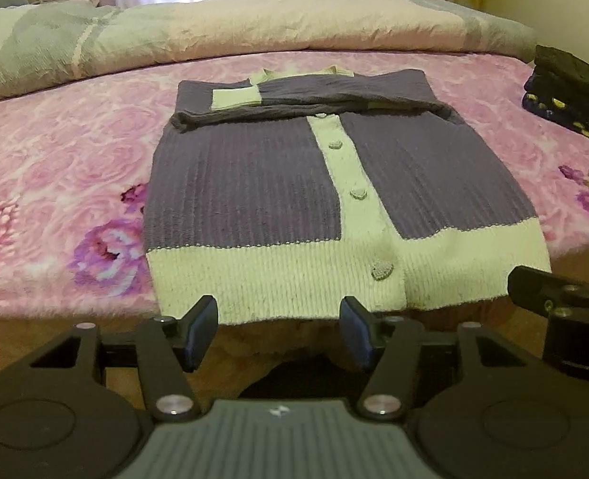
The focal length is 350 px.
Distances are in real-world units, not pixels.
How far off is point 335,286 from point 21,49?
3.566 ft

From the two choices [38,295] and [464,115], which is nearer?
[38,295]

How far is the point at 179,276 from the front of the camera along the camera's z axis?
282 mm

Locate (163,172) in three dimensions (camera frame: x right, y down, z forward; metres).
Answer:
(-0.149, -0.075, 0.382)

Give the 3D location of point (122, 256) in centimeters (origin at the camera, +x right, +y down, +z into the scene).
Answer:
(-16.4, 1.8, 31.3)

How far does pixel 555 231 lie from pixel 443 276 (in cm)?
18.1

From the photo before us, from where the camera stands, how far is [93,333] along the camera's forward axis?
0.085 metres

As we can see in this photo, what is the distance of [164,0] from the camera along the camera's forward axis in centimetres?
157.1

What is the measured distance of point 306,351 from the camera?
289 millimetres

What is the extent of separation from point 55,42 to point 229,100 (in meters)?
0.685

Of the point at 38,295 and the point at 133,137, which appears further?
the point at 133,137

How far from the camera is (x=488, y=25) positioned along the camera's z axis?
2.744 ft

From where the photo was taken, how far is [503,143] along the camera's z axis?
1.560 feet

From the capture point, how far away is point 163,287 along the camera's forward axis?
276 mm

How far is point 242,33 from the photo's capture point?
769mm

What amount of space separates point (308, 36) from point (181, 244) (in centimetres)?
72.0

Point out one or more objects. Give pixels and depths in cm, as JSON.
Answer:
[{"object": "rolled duvet", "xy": [214, 33], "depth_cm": 76.1}]

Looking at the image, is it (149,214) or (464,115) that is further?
(464,115)
